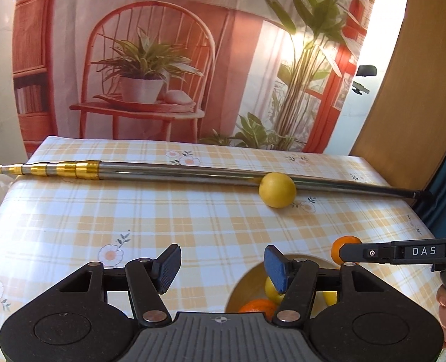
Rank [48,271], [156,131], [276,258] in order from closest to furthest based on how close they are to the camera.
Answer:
[276,258]
[48,271]
[156,131]

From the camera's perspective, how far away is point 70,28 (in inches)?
17.81

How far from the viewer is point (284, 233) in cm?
31.9

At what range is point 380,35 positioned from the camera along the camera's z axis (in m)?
0.666

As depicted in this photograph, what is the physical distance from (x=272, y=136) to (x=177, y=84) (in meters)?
0.378

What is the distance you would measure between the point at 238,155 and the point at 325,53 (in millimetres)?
503

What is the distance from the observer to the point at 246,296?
0.211 metres

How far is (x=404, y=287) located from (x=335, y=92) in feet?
2.221

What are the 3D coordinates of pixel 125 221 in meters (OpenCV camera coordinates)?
(-0.127, 0.051, 0.275)

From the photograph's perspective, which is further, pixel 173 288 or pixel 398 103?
pixel 398 103

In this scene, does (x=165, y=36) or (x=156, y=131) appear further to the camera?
(x=156, y=131)

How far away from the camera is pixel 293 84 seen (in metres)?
0.686

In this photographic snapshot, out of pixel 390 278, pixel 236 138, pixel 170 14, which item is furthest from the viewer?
pixel 236 138

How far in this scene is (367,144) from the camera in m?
0.653

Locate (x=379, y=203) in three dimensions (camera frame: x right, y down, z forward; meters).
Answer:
(0.377, 0.048, 0.451)

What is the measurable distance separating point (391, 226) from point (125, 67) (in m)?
0.817

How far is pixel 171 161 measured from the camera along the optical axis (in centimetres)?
40.6

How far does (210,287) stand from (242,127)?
2.074 ft

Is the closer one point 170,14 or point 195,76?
point 170,14

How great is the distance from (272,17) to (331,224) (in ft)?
1.961

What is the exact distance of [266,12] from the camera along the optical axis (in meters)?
0.531

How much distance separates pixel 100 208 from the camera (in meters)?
0.279

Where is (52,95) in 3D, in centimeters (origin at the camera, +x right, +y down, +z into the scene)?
(-56.9, -29.9, 56.7)
